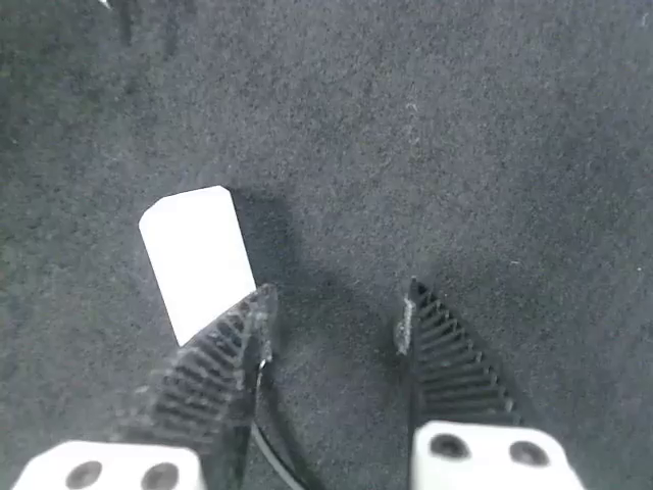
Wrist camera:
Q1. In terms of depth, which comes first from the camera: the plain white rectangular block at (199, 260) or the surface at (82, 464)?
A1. the surface at (82, 464)

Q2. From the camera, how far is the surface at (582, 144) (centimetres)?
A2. About 15.0 centimetres from the camera.

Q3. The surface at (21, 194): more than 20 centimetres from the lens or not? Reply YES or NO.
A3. NO.

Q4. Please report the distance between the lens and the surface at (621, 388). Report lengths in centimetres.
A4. Maybe 16.7 centimetres.

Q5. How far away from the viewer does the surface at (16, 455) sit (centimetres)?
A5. Depth: 14.6 centimetres.

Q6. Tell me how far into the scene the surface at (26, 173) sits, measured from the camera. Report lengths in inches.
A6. Somewhere near 5.2 inches.

